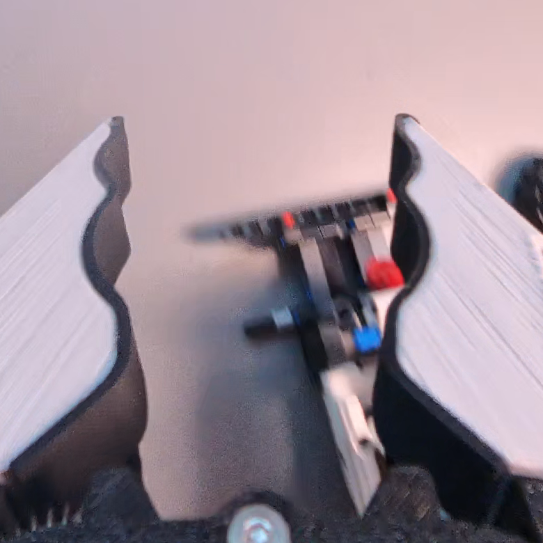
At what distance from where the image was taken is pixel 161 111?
0.232 metres

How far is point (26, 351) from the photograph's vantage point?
7.7 centimetres

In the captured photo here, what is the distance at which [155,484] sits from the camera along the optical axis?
235 mm

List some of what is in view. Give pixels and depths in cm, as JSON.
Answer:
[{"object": "partly built black lego chassis", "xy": [327, 247], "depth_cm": 23.9}]

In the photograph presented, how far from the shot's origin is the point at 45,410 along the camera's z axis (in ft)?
0.231

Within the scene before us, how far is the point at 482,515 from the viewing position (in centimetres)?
7.2

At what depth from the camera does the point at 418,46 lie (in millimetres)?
266
